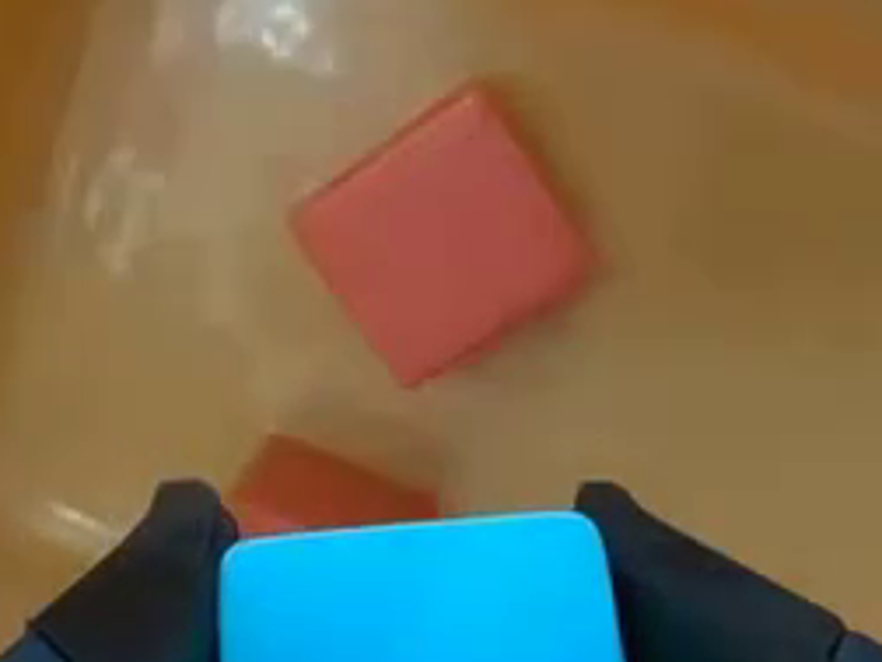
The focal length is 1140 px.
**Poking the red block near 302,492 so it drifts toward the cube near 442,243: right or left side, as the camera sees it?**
Left

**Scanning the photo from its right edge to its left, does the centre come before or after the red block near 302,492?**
Before

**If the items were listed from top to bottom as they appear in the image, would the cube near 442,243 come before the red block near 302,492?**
Yes

